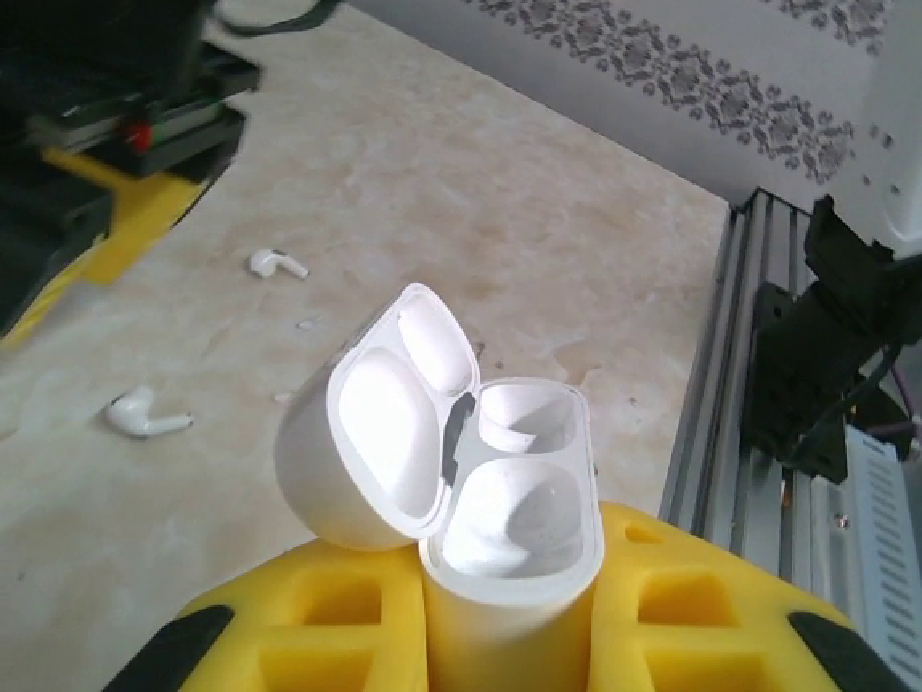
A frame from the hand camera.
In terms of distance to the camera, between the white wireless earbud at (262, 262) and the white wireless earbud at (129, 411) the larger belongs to the white wireless earbud at (262, 262).
